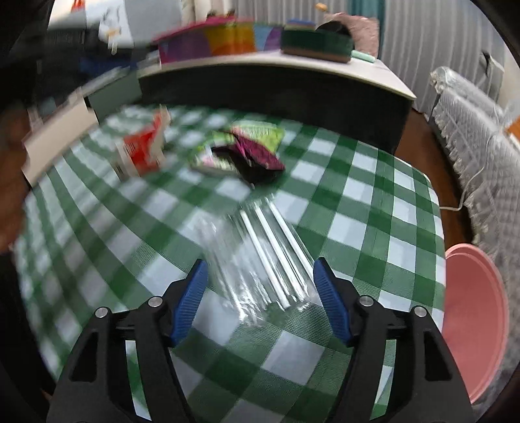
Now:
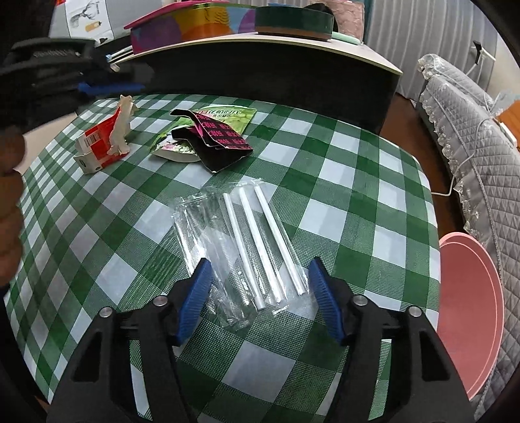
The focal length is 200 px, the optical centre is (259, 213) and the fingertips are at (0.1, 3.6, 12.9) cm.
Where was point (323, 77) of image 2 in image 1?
[344, 100]
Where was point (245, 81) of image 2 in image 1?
[273, 101]
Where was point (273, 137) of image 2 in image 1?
[302, 156]
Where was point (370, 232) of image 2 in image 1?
[385, 242]
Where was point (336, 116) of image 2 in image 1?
[357, 137]
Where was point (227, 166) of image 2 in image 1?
[263, 181]
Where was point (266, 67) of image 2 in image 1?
[292, 88]
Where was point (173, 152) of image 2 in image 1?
[214, 168]
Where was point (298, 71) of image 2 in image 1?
[322, 94]
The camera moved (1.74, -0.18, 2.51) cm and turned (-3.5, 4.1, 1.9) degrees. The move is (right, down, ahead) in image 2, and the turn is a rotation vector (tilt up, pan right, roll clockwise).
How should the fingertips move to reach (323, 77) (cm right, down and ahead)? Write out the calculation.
In image 1: (344, 100)
Lens distortion: too large to triangulate
Depth by eye ≈ 19.5 cm
Right of the camera ≈ 7.8 cm
Down from the camera ≈ -16.8 cm
Offset = (right, down, depth) − fingertips = (7.8, -16.8, 19.5) − (0.1, 3.6, 12.9) = (7.7, -20.4, 6.6) cm
Between the fingers? no
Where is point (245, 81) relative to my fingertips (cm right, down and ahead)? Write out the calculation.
In image 1: (273, 101)
Lens distortion: too large to triangulate
Depth by eye ≈ 24.1 cm
Right of the camera ≈ -2.1 cm
Down from the camera ≈ -18.9 cm
Offset = (right, down, depth) − fingertips = (-2.1, -18.9, 24.1) − (0.1, 3.6, 12.9) = (-2.2, -22.5, 11.2) cm
Between the fingers? no
